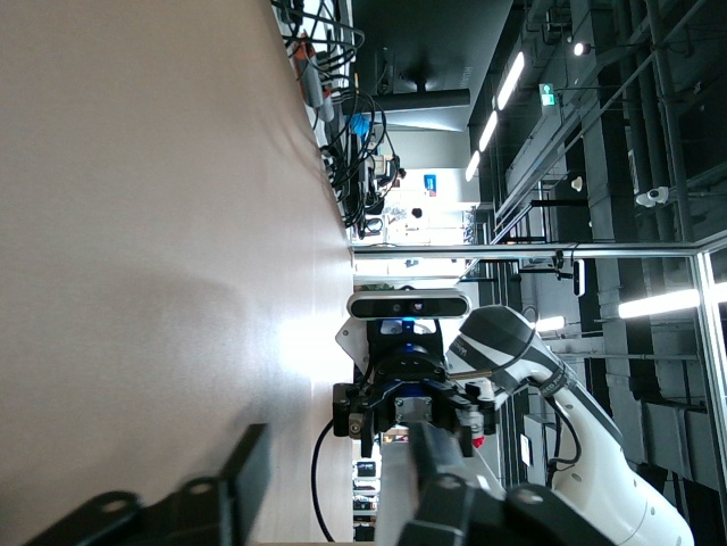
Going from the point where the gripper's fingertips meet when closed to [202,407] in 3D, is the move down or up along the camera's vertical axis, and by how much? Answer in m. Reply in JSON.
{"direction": "down", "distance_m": 0.024}

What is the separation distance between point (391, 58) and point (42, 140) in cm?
97.5

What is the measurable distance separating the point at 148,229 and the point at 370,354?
25.3 cm

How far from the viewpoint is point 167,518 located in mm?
110

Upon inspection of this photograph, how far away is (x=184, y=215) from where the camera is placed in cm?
27.1

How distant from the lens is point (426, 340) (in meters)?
0.424

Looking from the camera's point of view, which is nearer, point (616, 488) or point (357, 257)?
point (616, 488)

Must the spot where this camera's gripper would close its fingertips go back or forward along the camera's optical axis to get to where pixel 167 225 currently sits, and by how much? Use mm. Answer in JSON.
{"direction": "forward", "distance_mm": 86}

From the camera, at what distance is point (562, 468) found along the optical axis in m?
0.652

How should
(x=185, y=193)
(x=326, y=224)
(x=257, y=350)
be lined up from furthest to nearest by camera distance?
1. (x=326, y=224)
2. (x=257, y=350)
3. (x=185, y=193)

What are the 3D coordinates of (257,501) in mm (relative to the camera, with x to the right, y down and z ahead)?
(-35, 72, 141)

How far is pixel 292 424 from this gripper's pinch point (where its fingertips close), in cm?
42.2

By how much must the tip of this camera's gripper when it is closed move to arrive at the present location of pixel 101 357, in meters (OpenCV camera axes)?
(-0.105, -0.028, 0.026)

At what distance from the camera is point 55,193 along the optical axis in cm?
16.5

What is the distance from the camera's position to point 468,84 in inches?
43.00

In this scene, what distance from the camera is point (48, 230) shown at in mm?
162

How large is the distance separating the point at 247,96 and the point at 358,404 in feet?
0.955

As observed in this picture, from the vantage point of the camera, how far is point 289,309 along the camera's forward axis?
21.83 inches

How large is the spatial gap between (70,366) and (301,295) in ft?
1.511

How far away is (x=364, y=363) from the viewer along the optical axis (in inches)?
17.40

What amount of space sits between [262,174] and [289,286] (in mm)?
160

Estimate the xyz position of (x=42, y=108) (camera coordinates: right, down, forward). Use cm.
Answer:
(-11.9, -6.2, 16.0)

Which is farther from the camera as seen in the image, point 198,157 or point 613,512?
point 613,512

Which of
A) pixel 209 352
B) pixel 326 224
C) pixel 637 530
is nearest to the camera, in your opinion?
pixel 209 352

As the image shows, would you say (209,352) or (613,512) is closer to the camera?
(209,352)

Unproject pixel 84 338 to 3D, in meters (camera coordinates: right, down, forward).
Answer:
(-0.116, 0.025, 0.180)

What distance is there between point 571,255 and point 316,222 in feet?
3.289
